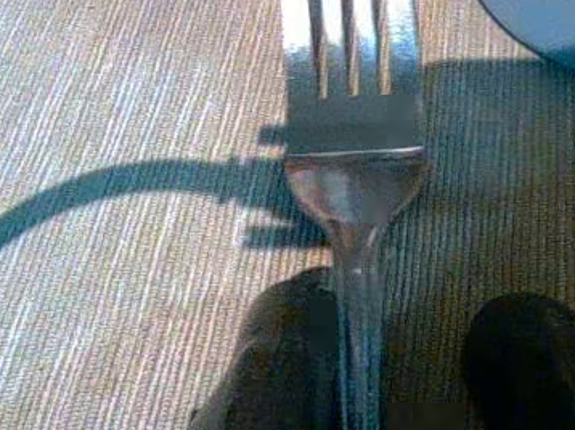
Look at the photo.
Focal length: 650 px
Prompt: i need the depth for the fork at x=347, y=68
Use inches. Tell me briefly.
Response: The depth is 5.1 inches.

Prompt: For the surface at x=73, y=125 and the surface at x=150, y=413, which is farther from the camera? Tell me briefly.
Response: I think the surface at x=73, y=125.

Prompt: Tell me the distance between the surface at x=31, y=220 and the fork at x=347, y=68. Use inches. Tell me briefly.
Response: Around 2.6 inches.

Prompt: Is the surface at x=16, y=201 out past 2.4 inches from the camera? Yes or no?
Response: yes

